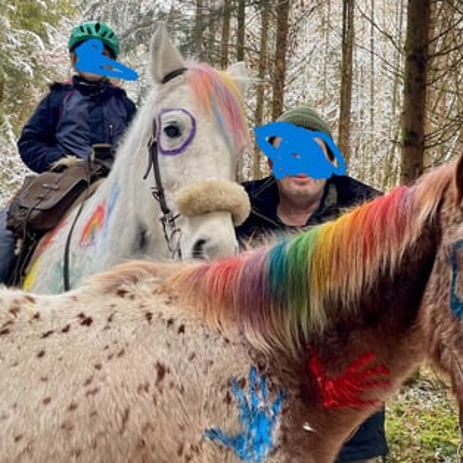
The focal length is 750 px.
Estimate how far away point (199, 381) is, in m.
1.62
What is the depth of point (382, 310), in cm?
167.7
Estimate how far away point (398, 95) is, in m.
2.16
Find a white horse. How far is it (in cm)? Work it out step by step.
Location: (161, 177)
Edge pixels: (64, 289), (244, 65)
Size in the image = sqrt((244 - 64)^2 + (289 - 65)^2) = 287 px
True size ≈ 74.5 cm
Distance from the camera = focal length * true size / size in the image = 750 * 74.5 / 287 = 194.7 cm
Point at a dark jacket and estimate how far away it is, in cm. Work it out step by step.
Location: (326, 213)
Edge pixels: (273, 177), (373, 457)
Size in the image = sqrt((373 - 273)^2 + (457 - 177)^2) = 297 px
True size ≈ 79.8 cm
Distance from the camera = focal length * true size / size in the image = 750 * 79.8 / 297 = 201.5 cm
